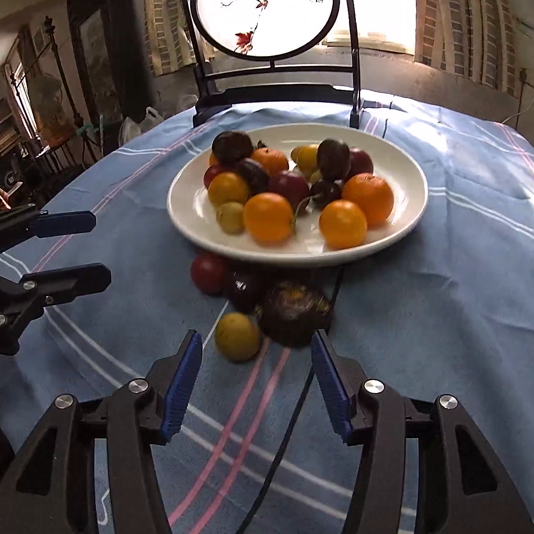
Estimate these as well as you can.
Edge to edge, how wide is the small yellow fruit at (238, 339)?
0.026 metres.

How far from the white oval plate at (190, 210) is the small yellow fruit at (238, 339)?
0.153 metres.

Identify the one closer to the camera: the small yellow fruit at (238, 339) or the wrinkled dark fruit at (231, 146).
The small yellow fruit.

